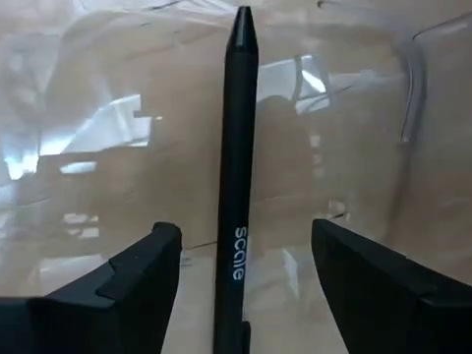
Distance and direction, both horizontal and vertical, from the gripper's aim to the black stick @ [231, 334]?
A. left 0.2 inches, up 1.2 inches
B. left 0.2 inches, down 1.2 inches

B

